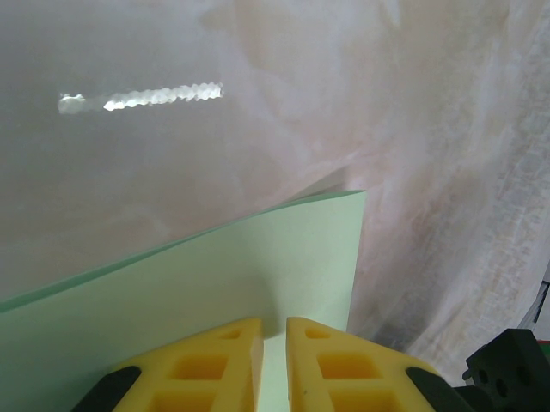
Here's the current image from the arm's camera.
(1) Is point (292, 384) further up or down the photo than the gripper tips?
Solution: down
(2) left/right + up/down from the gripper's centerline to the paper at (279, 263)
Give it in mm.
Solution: right: 2mm, up: 21mm
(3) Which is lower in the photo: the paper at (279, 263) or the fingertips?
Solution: the fingertips
